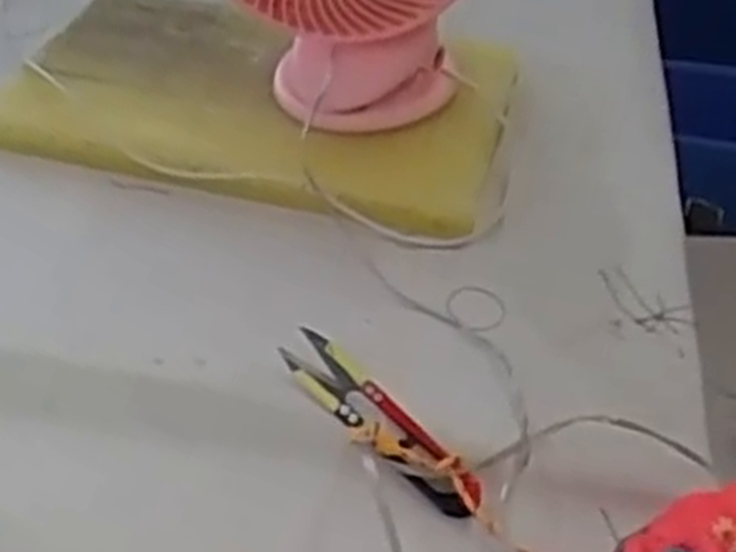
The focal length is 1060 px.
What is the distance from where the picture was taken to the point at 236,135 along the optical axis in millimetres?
586

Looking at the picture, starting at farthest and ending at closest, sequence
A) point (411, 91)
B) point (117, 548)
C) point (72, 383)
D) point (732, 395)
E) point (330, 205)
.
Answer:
point (732, 395), point (411, 91), point (330, 205), point (72, 383), point (117, 548)

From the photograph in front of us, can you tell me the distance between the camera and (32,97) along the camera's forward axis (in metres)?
0.581

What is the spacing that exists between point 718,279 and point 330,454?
944mm

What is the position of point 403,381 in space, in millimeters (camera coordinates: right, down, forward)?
(15, 46, 467)

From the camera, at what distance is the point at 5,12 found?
690 millimetres

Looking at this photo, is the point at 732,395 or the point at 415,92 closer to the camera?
the point at 415,92

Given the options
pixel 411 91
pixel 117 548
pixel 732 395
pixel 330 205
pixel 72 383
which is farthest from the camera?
pixel 732 395

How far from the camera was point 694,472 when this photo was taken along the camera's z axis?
1.468ft

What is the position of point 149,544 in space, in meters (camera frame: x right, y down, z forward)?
(-0.085, 0.105, 0.409)

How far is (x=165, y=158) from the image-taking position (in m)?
0.568

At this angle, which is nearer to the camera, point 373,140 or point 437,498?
point 437,498

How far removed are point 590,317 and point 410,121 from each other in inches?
6.33

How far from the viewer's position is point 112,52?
2.087ft

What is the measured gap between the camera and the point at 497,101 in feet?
2.163

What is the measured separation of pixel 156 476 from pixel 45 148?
9.42 inches

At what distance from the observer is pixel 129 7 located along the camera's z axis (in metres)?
0.683

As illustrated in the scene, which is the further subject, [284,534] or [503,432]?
[503,432]

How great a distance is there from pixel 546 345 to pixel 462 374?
0.051m

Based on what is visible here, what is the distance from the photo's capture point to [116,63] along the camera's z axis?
0.628 meters

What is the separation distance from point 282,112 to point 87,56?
0.128 metres

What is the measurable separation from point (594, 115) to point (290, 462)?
1.191 ft

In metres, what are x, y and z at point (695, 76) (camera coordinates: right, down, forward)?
(0.399, -0.246, 1.353)
